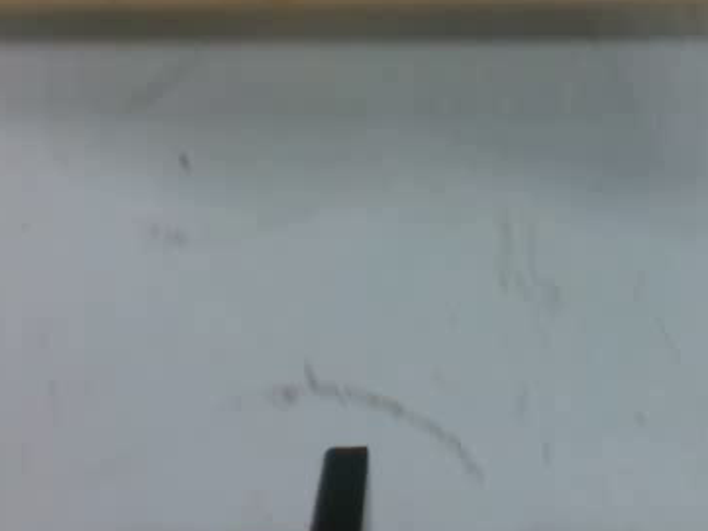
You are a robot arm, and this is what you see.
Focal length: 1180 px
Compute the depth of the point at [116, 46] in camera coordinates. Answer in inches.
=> 11.1 in
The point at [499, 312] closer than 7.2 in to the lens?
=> No
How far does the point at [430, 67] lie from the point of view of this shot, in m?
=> 0.275 m
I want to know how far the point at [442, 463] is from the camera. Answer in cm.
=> 28.5 cm
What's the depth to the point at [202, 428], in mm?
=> 291 mm
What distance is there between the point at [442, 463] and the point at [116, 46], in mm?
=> 125 mm
